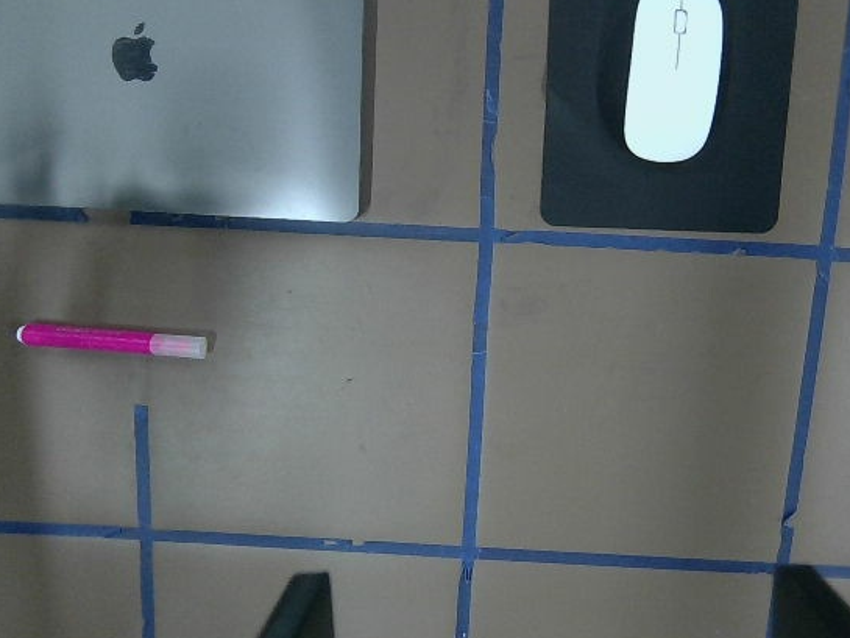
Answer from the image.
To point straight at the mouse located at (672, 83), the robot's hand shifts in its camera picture up.
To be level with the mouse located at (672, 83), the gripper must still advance 33.1 cm.
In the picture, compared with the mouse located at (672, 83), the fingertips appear lower.
